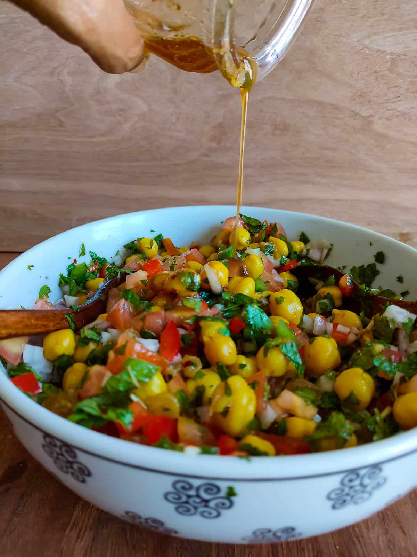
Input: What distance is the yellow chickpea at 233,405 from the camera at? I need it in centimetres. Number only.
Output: 12.8
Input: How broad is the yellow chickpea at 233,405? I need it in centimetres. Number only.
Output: 0.9
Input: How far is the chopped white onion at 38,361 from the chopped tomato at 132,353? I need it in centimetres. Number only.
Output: 3.1
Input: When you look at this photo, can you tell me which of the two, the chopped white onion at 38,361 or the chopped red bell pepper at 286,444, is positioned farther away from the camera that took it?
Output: chopped white onion
